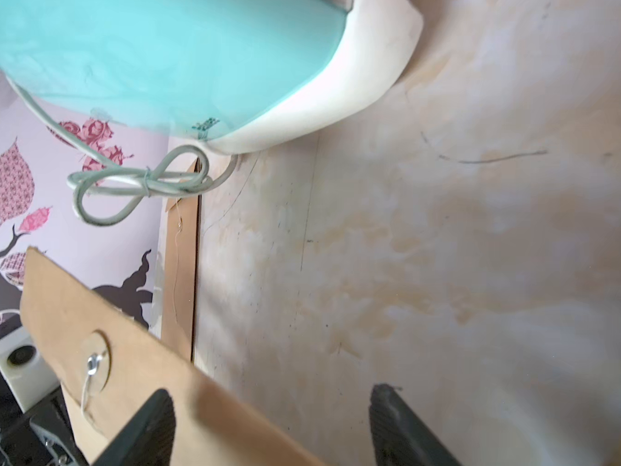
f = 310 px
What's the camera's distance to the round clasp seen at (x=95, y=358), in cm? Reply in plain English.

The z-distance from the camera to the round clasp seen at (x=95, y=358) is 14.5 cm.

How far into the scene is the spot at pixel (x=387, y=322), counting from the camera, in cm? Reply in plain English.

The spot at pixel (x=387, y=322) sits 15.0 cm from the camera.

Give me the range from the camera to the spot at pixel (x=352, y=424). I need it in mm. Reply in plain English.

The camera is separated from the spot at pixel (x=352, y=424) by 160 mm.

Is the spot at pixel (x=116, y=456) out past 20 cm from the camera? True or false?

false

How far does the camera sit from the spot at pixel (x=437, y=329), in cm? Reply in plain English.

Seen from the camera, the spot at pixel (x=437, y=329) lies at a depth of 13.1 cm.

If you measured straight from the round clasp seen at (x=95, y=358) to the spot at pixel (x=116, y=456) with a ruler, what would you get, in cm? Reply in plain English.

Straight-line distance, the round clasp seen at (x=95, y=358) to the spot at pixel (x=116, y=456): 10.7 cm.

